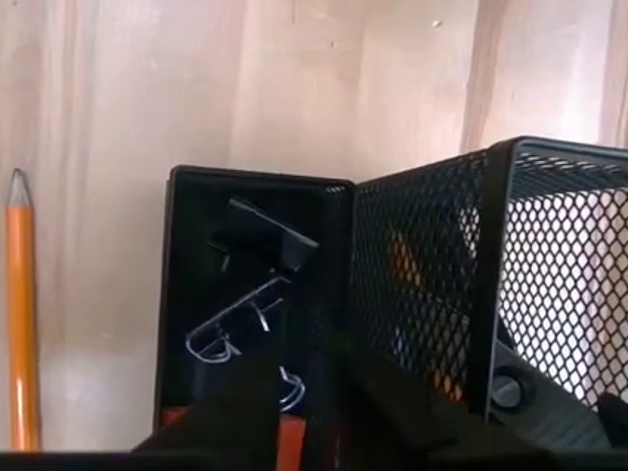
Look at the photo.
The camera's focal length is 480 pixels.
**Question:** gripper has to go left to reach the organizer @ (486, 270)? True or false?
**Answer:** false

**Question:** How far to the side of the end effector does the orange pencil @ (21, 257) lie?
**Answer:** left by 8.7 centimeters

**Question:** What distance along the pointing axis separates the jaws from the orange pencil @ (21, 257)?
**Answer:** 4.5 centimeters

